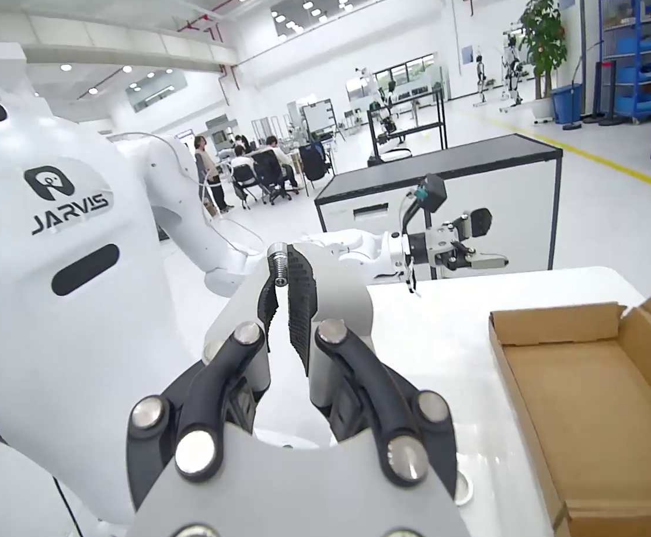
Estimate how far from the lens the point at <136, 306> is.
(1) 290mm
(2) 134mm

(1) 290mm

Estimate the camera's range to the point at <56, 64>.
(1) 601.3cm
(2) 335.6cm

(2) 335.6cm

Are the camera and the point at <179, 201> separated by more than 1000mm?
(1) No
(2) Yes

(1) No

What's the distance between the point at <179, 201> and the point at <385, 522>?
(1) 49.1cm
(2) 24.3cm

(1) 49.1cm

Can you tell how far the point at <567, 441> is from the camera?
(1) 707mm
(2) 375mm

(2) 375mm

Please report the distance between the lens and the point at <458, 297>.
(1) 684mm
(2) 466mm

(1) 684mm

